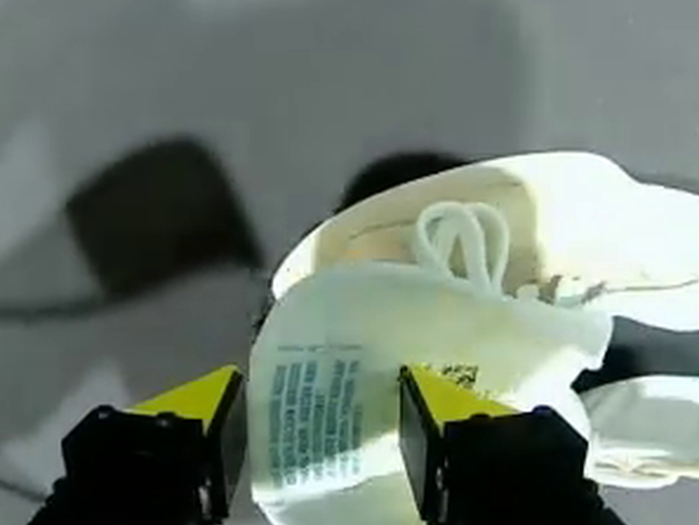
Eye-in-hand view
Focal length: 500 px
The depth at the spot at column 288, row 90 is 202 millimeters.
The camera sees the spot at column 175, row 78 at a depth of 207 millimeters.
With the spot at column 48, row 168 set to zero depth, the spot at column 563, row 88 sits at -38 millimeters.
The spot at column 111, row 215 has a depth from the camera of 224 millimeters.
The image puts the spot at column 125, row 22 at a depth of 206 millimeters.
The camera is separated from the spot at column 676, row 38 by 174 millimeters.
